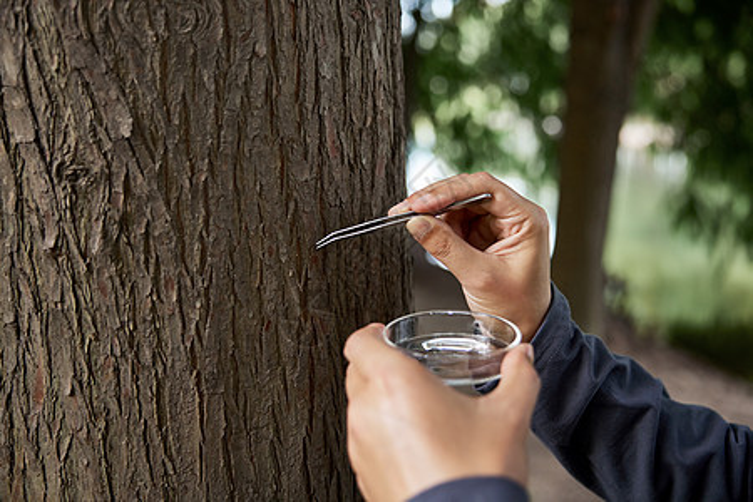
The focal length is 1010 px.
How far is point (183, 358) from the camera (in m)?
0.611
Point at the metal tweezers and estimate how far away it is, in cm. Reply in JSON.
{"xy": [394, 221], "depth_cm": 63.9}
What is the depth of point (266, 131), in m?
0.605
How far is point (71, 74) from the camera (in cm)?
56.2
